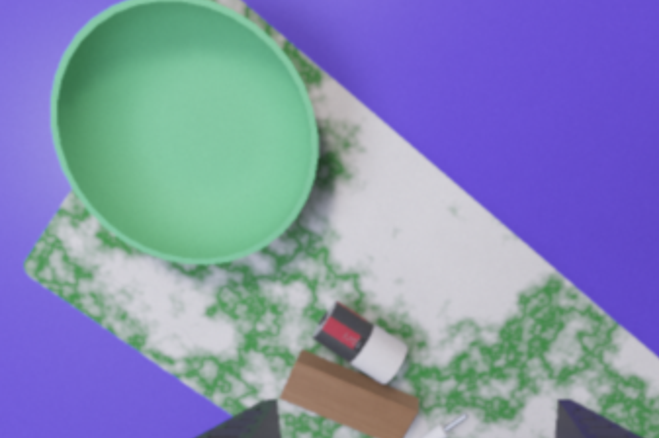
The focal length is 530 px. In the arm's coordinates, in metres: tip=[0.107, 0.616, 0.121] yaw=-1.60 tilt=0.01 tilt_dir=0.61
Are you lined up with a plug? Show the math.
Plug: pixel (439, 433)
Spot straight below the gripper: (418, 237)
Gap right in the picture ≈ 0.013 m
Gap up in the picture ≈ -0.127 m
Picture right, in the arm's axes = (cos(yaw), sin(yaw)) = (cos(-1.60), sin(-1.60)) = (-0.029, -1.000)
Picture up, in the arm's axes = (-sin(yaw), cos(yaw)) = (1.000, -0.029)
Move = gap right × picture right + gap up × picture up = 0.013 × (-0.029, -1.000) + (-0.127) × (1.000, -0.029) = (-0.127, -0.009) m
Target = tip + move = (0.107, 0.616) + (-0.127, -0.009) = (-0.020, 0.607) m
Distance to move = √((-0.127)² + (-0.009)²) = 0.127 m
Lined up (within 0.02 m)? 0.127 ≥ 0.02, so no
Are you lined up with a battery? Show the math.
Battery: pixel (360, 343)
Spot straight below the gripper: (418, 237)
Gap right in the picture ≈ -0.032 m
Gap up in the picture ≈ -0.054 m
Picture right, in the arm's axes = (cos(yaw), sin(yaw)) = (cos(-1.60), sin(-1.60)) = (-0.029, -1.000)
Picture up, in the arm's axes = (-sin(yaw), cos(yaw)) = (1.000, -0.029)
Move = gap right × picture right + gap up × picture up = -0.032 × (-0.029, -1.000) + (-0.054) × (1.000, -0.029) = (-0.053, 0.034) m
Target = tip + move = (0.107, 0.616) + (-0.053, 0.034) = (0.054, 0.650) m
Distance to move = √((-0.053)² + 0.034²) = 0.063 m
Lined up (within 0.02 m)? 0.063 ≥ 0.02, so no
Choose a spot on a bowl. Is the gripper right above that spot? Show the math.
Bowl: pixel (184, 128)
Spot straight below the gripper: (418, 237)
Gap right in the picture ≈ -0.125 m
Gap up in the picture ≈ 0.064 m
Picture right, in the arm's axes = (cos(yaw), sin(yaw)) = (cos(-1.60), sin(-1.60)) = (-0.029, -1.000)
Picture up, in the arm's axes = (-sin(yaw), cos(yaw)) = (1.000, -0.029)
Move = gap right × picture right + gap up × picture up = -0.125 × (-0.029, -1.000) + 0.064 × (1.000, -0.029) = (0.068, 0.123) m
Target = tip + move = (0.107, 0.616) + (0.068, 0.123) = (0.175, 0.739) m
Distance to move = √(0.068² + 0.123²) = 0.141 m
Lined up (within 0.02 m)? 0.141 ≥ 0.02, so no
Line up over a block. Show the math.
Block: pixel (351, 397)
Spot straight below the gripper: (418, 237)
Gap right in the picture ≈ -0.040 m
Gap up in the picture ≈ -0.095 m
Picture right, in the arm's axes = (cos(yaw), sin(yaw)) = (cos(-1.60), sin(-1.60)) = (-0.029, -1.000)
Picture up, in the arm's axes = (-sin(yaw), cos(yaw)) = (1.000, -0.029)
Move = gap right × picture right + gap up × picture up = -0.040 × (-0.029, -1.000) + (-0.095) × (1.000, -0.029) = (-0.094, 0.043) m
Target = tip + move = (0.107, 0.616) + (-0.094, 0.043) = (0.013, 0.659) m
Distance to move = √((-0.094)² + 0.043²) = 0.103 m
Lined up before the move (within 0.02 m)? 0.103 ≥ 0.02, so no
